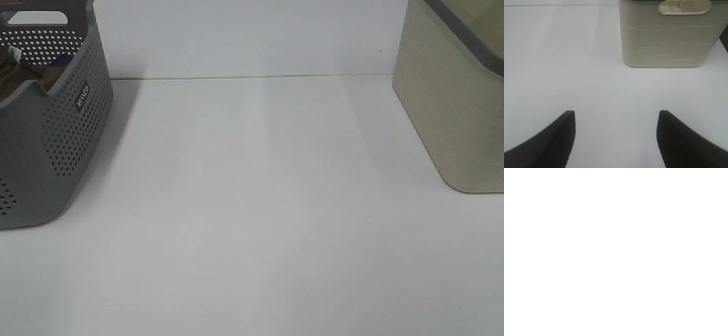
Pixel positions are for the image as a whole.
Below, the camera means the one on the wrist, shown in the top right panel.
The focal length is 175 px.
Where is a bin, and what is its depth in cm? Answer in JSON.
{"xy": [668, 38], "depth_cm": 35.1}
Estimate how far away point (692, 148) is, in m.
0.074
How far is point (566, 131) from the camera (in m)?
0.100
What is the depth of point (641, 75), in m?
0.413
